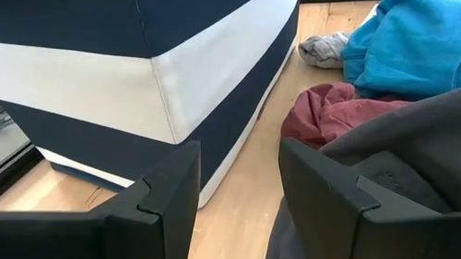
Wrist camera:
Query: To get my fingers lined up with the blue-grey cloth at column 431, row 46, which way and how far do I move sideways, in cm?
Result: Right 19.0 cm.
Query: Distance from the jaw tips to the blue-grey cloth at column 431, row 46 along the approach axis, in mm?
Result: 182 mm.
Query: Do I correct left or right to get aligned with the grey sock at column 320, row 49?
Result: Right.
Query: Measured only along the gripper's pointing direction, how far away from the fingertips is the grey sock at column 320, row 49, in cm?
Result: 31.4 cm.
